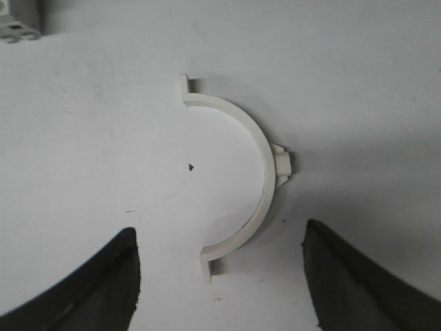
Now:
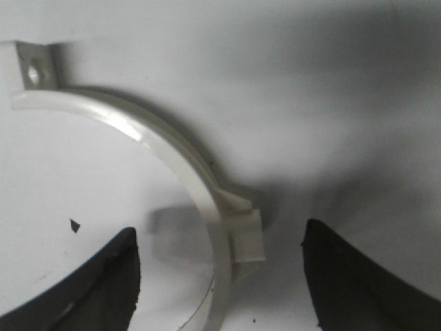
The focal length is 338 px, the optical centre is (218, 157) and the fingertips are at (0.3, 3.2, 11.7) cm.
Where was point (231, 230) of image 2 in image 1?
[275, 160]
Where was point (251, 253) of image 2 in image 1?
[284, 171]
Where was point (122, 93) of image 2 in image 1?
[225, 98]
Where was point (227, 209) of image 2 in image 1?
[273, 151]
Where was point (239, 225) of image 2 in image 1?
[279, 158]
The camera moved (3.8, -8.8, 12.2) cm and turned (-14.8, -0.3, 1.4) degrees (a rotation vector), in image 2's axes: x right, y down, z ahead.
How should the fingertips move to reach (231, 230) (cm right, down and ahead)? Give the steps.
Same point in image 1: (275, 160)
Lens distortion: small
With the camera's turn undone = (275, 160) rotated by (14.8, 0.3, -1.4) degrees = (278, 69)
Parallax in y = 69 − 230 = -161 px
Pixels from centre = 69 − 157 = -88 px
Depth = (focal length × move down − pixels from centre × move ahead) ÷ parallax = (338 × (-8.8) − (-88) × 12.2) ÷ (-161) = (-2974.4 − (-1073.6)) ÷ (-161) = -1900.8 ÷ (-161) = 11.8 cm
Right of the camera = (x − centre x) × depth ÷ focal length = (231 − 218) × 11.8 ÷ 338 = 0.5 cm
Down from the camera = (y − centre y) × depth ÷ focal length = (230 − 157) × 11.8 ÷ 338 = 2.5 cm
Offset = (right, down, depth) − fingertips = (0.5, 2.5, 11.8) − (0.3, 3.2, 11.7) = (0.2, -0.7, 0.1) cm
Would closing now pinch that exact spot? yes
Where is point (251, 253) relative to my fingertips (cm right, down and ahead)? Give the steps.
Same point in image 1: (284, 171)
Lens distortion: small
With the camera's turn undone = (284, 171) rotated by (14.8, 0.3, -1.4) degrees = (287, 81)
Parallax in y = 81 − 253 = -172 px
Pixels from centre = 81 − 157 = -76 px
Depth = (focal length × move down − pixels from centre × move ahead) ÷ parallax = (338 × (-8.8) − (-76) × 12.2) ÷ (-172) = (-2974.4 − (-927.2)) ÷ (-172) = -2047.2 ÷ (-172) = 11.9 cm
Right of the camera = (x − centre x) × depth ÷ focal length = (251 − 218) × 11.9 ÷ 338 = 1.2 cm
Down from the camera = (y − centre y) × depth ÷ focal length = (253 − 157) × 11.9 ÷ 338 = 3.4 cm
Offset = (right, down, depth) − fingertips = (1.2, 3.4, 11.9) − (0.3, 3.2, 11.7) = (0.9, 0.2, 0.2) cm
Would closing now pinch that exact spot? yes
